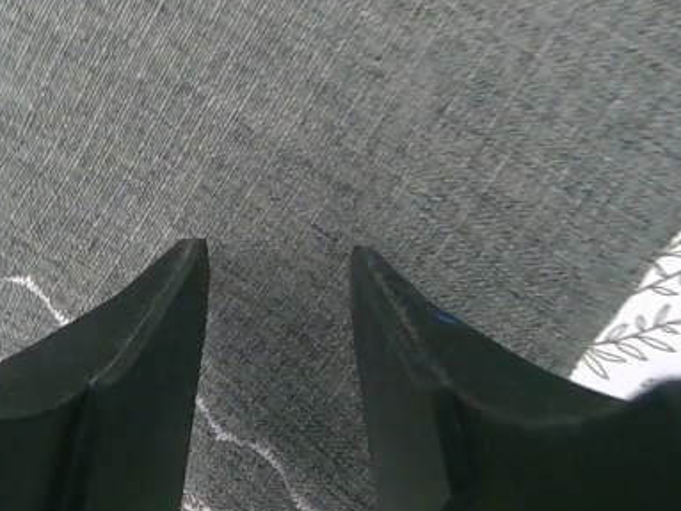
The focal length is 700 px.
Give the horizontal offset in the image from the fingertips to the grey cloth at (x=461, y=8). Measure in meters. A rough figure will do. Number only. Count right as positive. 0.04
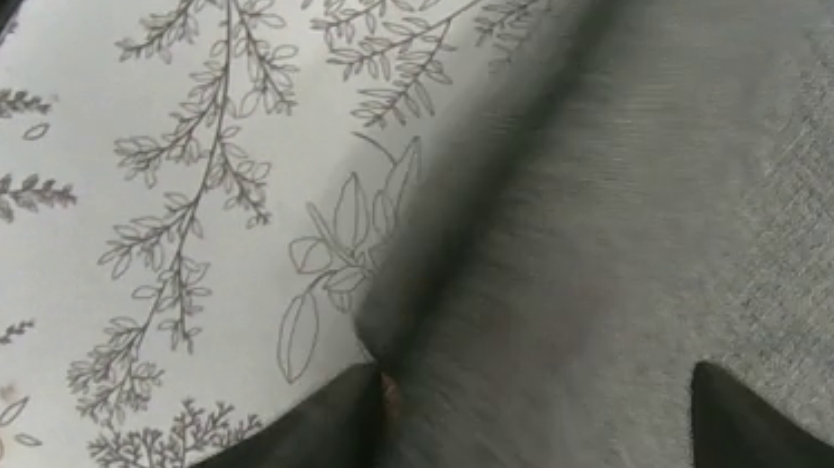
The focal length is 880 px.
Give the horizontal offset in the image from the fingertips to the grey cloth at (x=817, y=170). Measure in meters. A rough figure will do. Number only. Positive means right. 0.08
